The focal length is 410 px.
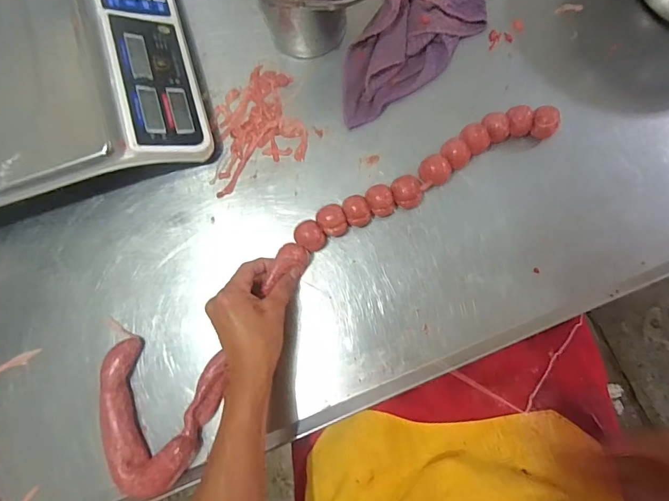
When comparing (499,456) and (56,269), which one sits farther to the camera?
(56,269)

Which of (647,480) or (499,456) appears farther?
(647,480)

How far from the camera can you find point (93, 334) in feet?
1.715

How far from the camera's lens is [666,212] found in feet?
1.614

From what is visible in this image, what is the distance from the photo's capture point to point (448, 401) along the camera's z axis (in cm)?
52.2

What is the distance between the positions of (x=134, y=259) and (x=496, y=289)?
0.445m

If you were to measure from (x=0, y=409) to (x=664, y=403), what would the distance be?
60.98 inches

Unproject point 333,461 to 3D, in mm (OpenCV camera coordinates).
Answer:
(1, 223, 465)

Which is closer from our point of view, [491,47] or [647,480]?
[491,47]

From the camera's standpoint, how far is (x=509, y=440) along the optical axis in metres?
0.465

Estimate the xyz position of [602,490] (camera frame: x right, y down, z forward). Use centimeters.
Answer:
(26.0, 22.9, 40.4)

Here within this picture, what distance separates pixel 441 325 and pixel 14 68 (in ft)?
1.881

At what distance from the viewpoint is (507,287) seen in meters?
0.490

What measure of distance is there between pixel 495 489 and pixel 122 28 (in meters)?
0.669

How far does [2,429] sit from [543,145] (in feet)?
2.381

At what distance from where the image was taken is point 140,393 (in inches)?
20.07

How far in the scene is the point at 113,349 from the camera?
0.502 meters

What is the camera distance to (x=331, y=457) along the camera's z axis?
0.470 meters

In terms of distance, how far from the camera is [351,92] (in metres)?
0.534

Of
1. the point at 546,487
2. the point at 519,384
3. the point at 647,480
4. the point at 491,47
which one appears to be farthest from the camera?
the point at 647,480

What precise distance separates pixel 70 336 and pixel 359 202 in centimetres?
38.0

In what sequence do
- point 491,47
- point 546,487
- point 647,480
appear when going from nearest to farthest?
point 546,487
point 491,47
point 647,480

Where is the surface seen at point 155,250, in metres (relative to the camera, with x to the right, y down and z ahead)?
(-0.220, -0.003, 0.531)
